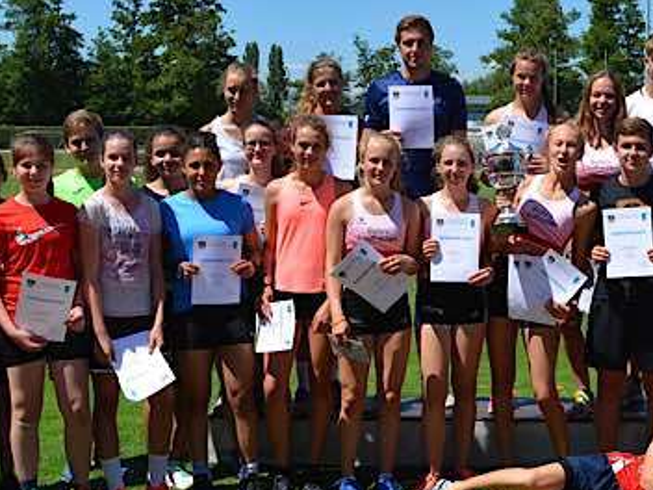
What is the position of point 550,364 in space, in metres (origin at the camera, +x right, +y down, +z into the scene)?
(1.28, 0.69, 6.60)

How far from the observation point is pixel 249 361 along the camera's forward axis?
675 cm

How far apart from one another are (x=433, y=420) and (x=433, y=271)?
2.87 ft

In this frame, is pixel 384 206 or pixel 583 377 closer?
pixel 384 206

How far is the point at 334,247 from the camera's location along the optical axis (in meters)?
6.50

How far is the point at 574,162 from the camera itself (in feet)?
21.4

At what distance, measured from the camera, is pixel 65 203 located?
650 centimetres

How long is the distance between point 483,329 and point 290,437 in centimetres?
148

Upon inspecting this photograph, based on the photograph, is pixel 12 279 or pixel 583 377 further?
pixel 583 377

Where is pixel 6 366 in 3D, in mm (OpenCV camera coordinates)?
(-1695, 649, 6567)

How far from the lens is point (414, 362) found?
1118cm

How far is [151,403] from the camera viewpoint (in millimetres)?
6656

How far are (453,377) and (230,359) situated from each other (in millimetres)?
1266

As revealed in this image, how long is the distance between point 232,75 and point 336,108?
2.46 ft

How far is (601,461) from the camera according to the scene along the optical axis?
616cm

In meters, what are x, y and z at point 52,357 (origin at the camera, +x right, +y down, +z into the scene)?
(-1.42, 0.59, 6.40)

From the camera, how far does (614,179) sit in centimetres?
660

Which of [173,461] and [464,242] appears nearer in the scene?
[464,242]

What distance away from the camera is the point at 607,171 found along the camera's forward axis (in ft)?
22.0

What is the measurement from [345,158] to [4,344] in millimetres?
2220

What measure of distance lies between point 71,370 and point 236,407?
924 mm
